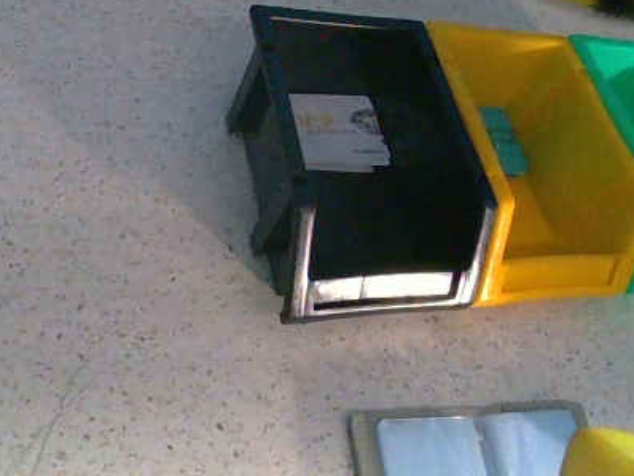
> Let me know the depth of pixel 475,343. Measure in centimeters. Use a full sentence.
In camera coordinates, pixel 475,343 has a depth of 40.4 cm.
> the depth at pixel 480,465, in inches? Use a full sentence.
The range from the camera to pixel 480,465 is 14.1 in.
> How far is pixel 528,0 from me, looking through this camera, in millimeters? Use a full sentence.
The z-distance from the camera to pixel 528,0 is 619 mm.
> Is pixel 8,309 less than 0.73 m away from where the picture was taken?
Yes.
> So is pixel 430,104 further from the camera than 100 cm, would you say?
No.
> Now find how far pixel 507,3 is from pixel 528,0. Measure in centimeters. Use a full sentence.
The distance of pixel 528,0 from pixel 507,3 is about 2.9 cm.
